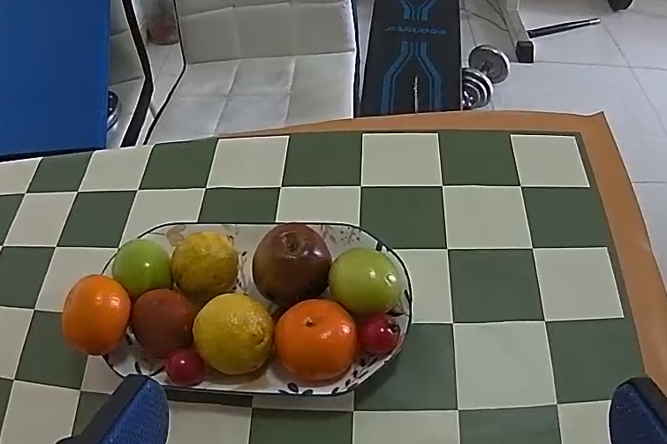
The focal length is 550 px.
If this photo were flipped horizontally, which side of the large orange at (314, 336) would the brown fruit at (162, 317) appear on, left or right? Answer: right
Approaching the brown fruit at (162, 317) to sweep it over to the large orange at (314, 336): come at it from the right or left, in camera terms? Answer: left
